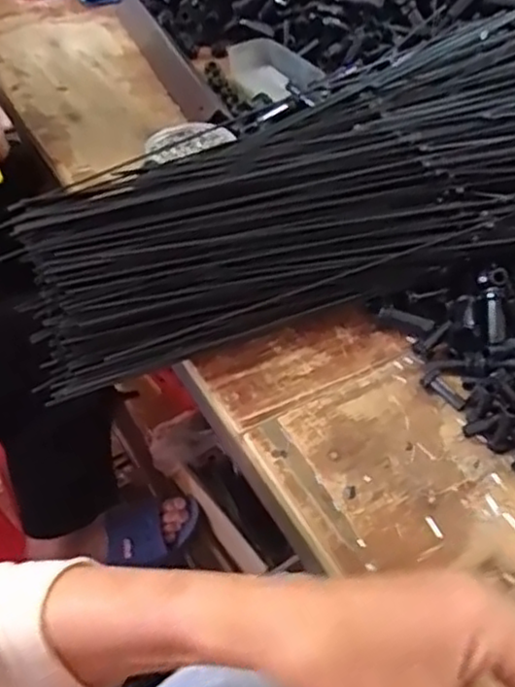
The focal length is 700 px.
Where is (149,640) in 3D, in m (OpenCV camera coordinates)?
(-0.044, 0.121, 0.287)

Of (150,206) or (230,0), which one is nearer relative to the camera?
(150,206)

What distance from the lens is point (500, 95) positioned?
0.613 m

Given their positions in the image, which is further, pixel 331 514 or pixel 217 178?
pixel 217 178

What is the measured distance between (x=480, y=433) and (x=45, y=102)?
0.602 metres

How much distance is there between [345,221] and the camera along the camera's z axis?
21.61 inches

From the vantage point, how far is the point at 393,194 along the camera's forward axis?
0.556 m

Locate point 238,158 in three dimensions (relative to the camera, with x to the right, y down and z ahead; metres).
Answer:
(-0.014, -0.148, 0.578)

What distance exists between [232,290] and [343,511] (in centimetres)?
18.4

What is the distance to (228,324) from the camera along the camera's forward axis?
534 mm

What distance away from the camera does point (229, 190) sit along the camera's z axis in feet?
1.819

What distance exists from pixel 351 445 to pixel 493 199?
0.234 metres

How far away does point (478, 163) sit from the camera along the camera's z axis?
0.568m

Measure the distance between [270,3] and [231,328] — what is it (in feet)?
1.708

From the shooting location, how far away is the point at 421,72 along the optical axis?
0.661 metres

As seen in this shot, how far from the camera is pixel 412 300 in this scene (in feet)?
1.903

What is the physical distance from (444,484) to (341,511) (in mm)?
75

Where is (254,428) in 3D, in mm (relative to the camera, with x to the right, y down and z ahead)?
(-2, 62, 512)

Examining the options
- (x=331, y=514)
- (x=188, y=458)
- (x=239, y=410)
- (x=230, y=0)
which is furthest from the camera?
(x=188, y=458)

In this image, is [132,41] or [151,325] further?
[132,41]

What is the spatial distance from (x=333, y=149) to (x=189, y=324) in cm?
18.5

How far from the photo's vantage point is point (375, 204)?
0.553 metres

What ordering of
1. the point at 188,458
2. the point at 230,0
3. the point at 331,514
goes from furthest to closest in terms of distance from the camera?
the point at 188,458, the point at 230,0, the point at 331,514
